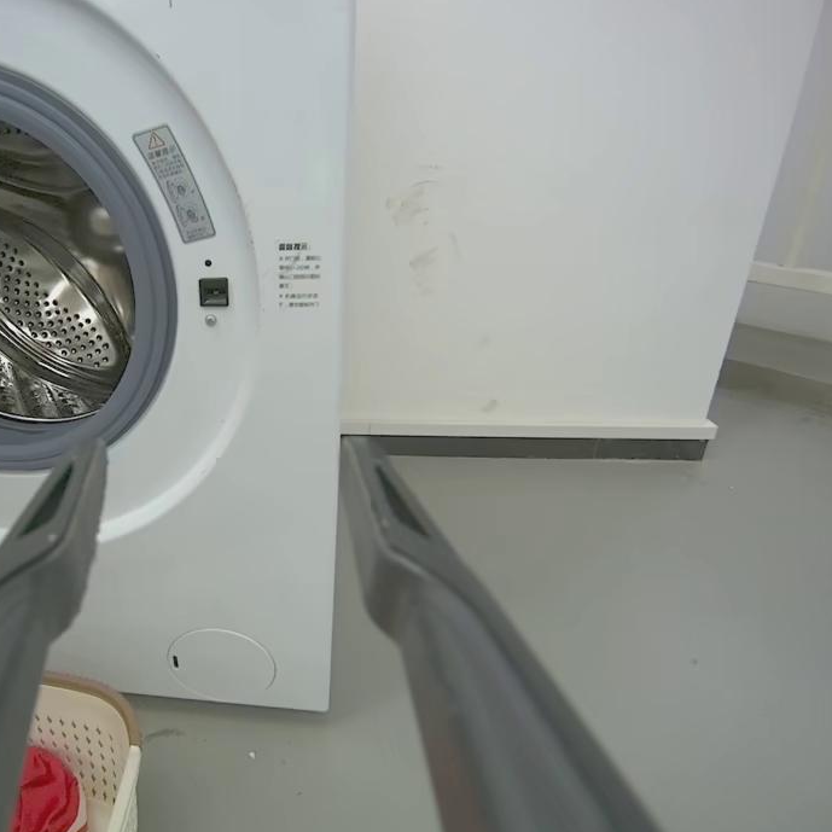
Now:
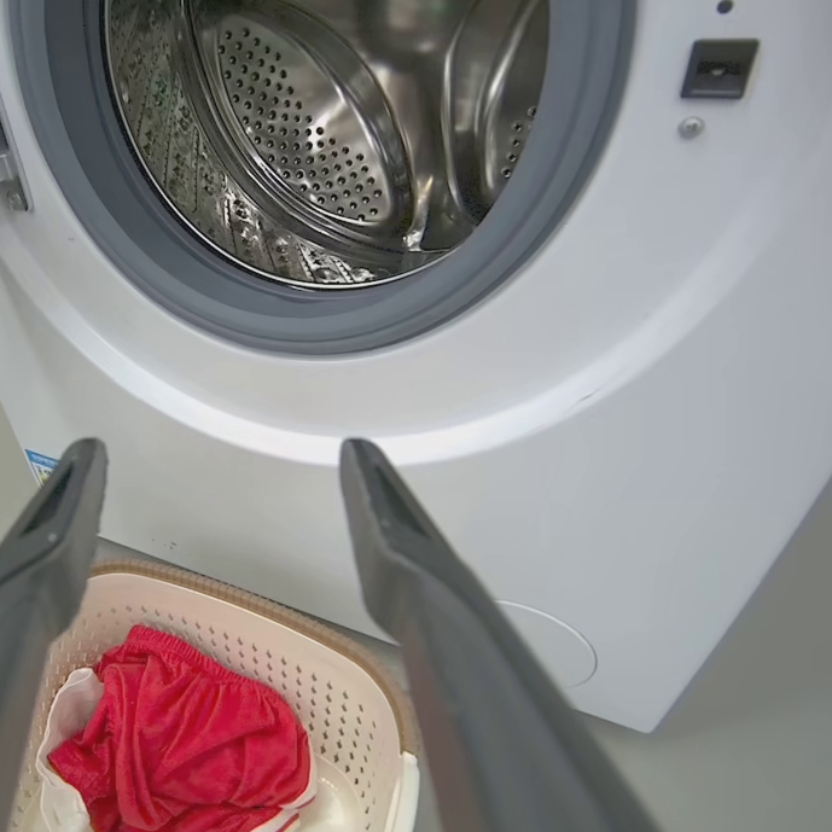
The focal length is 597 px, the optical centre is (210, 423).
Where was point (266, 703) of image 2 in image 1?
[38, 759]
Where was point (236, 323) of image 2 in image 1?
out of view
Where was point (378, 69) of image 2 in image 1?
[88, 263]
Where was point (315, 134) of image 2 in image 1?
[52, 305]
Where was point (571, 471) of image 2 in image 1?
[211, 524]
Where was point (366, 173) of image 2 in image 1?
[95, 332]
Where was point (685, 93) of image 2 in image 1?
[202, 303]
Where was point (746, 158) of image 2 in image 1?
[239, 335]
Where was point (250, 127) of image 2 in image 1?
[0, 300]
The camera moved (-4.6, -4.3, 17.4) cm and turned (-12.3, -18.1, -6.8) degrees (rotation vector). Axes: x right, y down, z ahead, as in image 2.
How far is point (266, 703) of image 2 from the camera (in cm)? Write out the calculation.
Match in image 1: (38, 759)
Lens distortion: small
Corrected for the turn = (38, 759) rotated by (12.3, 18.1, 6.8) degrees = (211, 587)
Shift in y = 587 − 703 = -116 px
Pixels from centre = 587 − 423 = 164 px
Depth = (focal length × move down − pixels from centre × move ahead) ÷ shift = (597 × (-4.3) − 164 × 17.4) ÷ (-116) = (-2567.1 − 2853.6) ÷ (-116) = -5420.7 ÷ (-116) = 46.7 cm
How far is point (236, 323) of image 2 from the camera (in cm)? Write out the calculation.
Match in image 1: out of view, so can't triangulate
Depth by eye ≈ 42.8 cm
